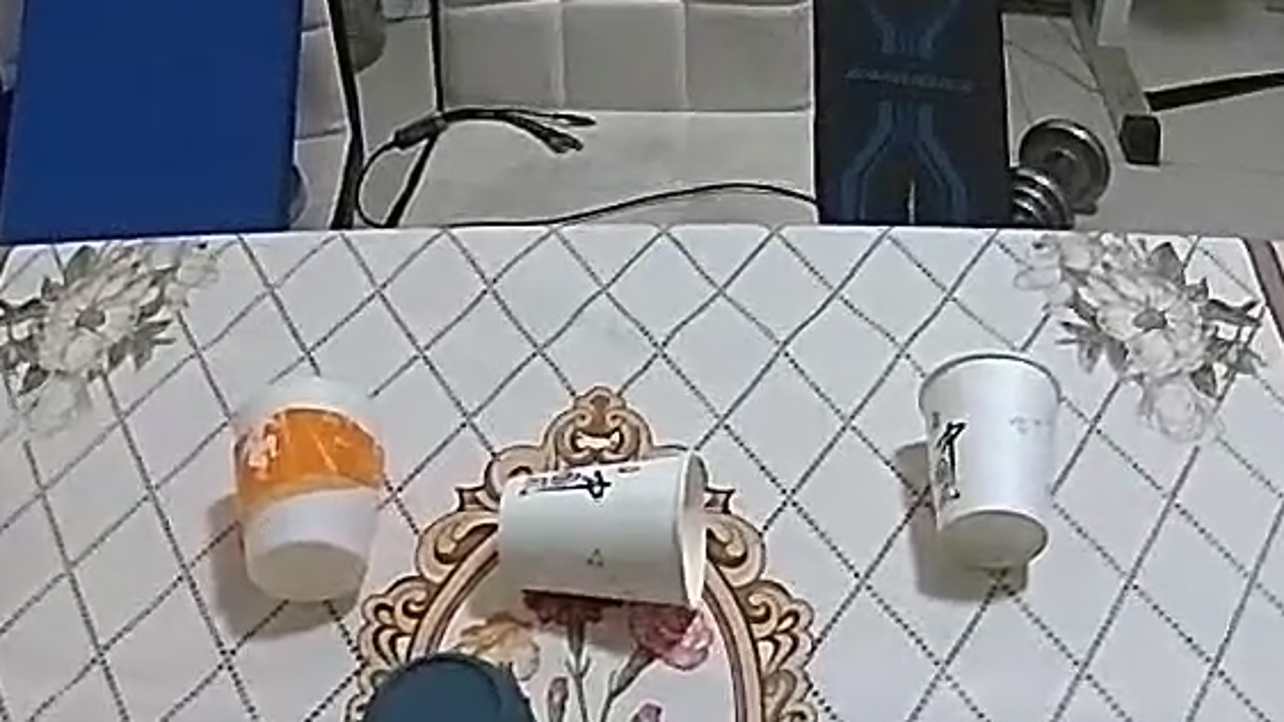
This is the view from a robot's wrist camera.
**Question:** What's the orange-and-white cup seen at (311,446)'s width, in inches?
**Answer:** The orange-and-white cup seen at (311,446): about 2.8 in.

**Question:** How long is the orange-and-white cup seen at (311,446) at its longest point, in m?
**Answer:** Looks like 0.108 m.

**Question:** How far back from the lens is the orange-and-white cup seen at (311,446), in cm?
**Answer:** Looks like 65.2 cm.

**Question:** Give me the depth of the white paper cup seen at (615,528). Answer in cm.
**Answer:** That's 63.5 cm.

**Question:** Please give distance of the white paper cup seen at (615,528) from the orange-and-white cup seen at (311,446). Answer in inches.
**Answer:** Straight line: 5.9 in.

